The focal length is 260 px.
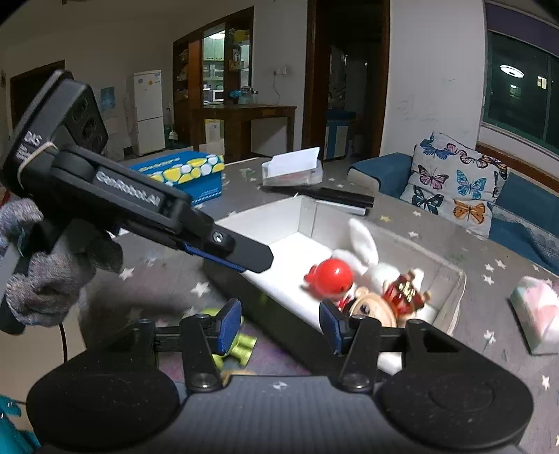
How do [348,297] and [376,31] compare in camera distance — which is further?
[376,31]

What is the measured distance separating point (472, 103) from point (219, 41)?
393.4 cm

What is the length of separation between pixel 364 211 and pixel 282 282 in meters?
0.272

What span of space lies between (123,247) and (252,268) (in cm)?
35.7

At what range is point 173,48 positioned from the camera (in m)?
3.506

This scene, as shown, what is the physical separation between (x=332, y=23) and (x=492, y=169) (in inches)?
87.01

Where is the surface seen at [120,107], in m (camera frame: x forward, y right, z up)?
(3.385, -2.716, 2.308)

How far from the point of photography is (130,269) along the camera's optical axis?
354mm

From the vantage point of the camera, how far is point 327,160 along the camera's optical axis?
3.339 metres

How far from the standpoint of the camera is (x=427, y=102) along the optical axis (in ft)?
5.050

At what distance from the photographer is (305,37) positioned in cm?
198.3

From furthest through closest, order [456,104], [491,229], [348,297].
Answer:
[456,104] > [491,229] > [348,297]

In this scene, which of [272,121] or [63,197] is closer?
[63,197]

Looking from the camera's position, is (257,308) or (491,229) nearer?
(257,308)

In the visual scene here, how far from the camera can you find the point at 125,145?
12.228 feet

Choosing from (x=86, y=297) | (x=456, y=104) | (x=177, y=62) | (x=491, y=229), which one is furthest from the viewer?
(x=177, y=62)

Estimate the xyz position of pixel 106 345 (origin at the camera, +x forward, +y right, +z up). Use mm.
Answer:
(62, -53, -32)

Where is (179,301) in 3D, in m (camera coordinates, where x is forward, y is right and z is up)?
(0.309, -0.127, -0.076)

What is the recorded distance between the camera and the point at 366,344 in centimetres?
7.5

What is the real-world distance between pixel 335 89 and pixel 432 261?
3788 millimetres

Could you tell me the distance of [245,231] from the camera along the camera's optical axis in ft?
1.218

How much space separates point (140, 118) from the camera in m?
3.456

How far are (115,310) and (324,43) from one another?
112.10 inches
